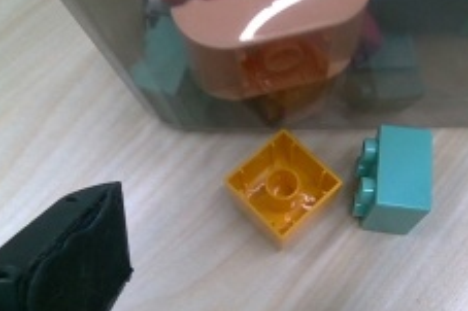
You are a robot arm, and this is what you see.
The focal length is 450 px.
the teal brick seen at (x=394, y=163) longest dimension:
0.040 m
